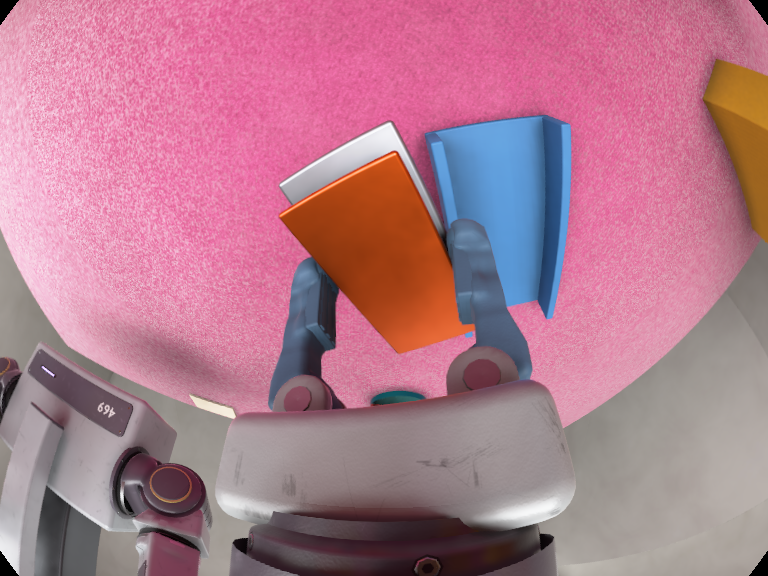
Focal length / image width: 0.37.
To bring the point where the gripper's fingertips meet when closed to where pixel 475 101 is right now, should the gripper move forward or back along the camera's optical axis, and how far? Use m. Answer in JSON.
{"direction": "forward", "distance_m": 0.072}

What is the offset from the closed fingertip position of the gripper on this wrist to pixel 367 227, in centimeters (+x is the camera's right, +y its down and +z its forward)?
(-0.8, -1.0, -2.1)

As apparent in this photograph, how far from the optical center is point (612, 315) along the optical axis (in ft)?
1.25

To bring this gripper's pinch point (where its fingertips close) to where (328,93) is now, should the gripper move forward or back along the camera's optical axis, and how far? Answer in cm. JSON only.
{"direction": "forward", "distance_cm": 7.1}

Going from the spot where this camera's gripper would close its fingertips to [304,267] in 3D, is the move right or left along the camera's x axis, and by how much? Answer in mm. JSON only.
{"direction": "left", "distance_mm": 36}

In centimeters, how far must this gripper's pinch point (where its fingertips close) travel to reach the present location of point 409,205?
3.2

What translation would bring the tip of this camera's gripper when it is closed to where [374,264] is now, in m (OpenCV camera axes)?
(-0.006, 0.003, -0.008)

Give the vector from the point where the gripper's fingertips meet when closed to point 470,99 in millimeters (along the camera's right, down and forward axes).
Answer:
(71, -148, 71)

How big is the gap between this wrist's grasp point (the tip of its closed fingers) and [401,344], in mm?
55

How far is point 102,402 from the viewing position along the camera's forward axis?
22.9 centimetres

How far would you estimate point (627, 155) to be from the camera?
203 millimetres

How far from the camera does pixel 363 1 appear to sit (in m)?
0.14

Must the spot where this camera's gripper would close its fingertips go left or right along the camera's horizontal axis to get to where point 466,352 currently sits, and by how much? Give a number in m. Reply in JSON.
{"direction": "right", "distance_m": 0.019}

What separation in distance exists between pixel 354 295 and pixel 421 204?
0.172 feet

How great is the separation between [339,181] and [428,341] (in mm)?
100

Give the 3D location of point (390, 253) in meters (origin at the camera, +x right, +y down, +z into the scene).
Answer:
(0.003, -0.014, 0.110)

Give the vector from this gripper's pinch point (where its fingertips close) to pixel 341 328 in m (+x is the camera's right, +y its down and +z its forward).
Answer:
(-0.063, 0.071, 0.274)

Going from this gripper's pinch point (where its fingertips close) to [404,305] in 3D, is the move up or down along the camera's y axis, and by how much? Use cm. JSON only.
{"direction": "down", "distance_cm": 2.1}

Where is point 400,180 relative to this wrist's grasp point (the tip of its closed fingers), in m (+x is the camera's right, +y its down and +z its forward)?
(0.003, -0.023, -0.034)

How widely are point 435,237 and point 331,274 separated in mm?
46
